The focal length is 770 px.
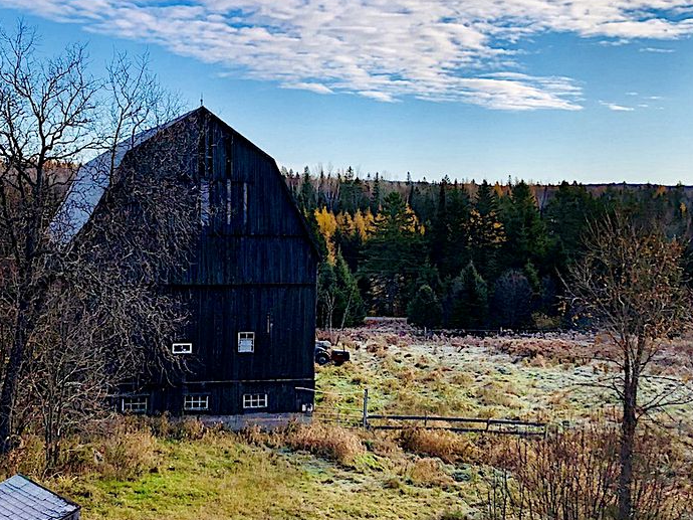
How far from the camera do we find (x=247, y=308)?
25.9m

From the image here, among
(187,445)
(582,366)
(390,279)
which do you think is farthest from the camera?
(390,279)

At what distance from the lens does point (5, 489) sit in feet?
38.3

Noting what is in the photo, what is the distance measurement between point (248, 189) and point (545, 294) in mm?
42538

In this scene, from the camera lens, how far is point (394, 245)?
70.3 m

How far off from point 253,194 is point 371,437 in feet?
29.8

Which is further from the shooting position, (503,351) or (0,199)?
(503,351)

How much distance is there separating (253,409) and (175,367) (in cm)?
309

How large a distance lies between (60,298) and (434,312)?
142ft

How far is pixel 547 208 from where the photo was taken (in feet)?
261

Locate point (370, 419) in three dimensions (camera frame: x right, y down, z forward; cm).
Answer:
(84, 590, 2847)

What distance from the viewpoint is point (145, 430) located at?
23.2 metres

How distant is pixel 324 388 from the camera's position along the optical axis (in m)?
34.1

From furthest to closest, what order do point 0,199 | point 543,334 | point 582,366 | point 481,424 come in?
1. point 543,334
2. point 582,366
3. point 481,424
4. point 0,199

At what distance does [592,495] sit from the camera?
19.0m

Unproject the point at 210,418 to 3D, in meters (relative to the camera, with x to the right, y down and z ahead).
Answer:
(-4.56, 5.31, 25.47)

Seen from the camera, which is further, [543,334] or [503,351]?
[543,334]

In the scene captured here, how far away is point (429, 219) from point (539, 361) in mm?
34916

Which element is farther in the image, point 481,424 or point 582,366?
point 582,366

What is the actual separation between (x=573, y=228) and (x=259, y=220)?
48080 mm

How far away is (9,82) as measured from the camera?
1813 centimetres

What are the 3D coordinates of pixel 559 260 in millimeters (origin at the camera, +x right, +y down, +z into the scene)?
(17417, 59, 64776)

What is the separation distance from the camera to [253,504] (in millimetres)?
18943
